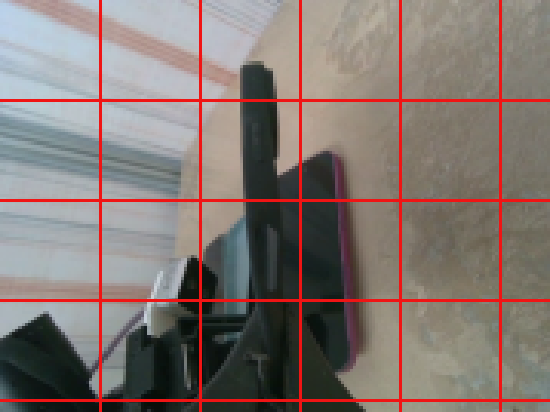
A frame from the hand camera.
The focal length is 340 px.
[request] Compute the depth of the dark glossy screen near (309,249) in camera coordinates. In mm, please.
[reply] 245 millimetres
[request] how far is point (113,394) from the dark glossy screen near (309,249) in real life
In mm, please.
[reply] 164 millimetres
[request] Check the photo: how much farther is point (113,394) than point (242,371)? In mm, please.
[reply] 160 millimetres
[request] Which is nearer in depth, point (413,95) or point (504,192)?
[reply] Point (504,192)
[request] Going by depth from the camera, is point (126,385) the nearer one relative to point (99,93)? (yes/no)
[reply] Yes
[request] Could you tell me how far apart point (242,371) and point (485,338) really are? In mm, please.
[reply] 124 millimetres
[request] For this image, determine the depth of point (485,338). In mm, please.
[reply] 140 millimetres
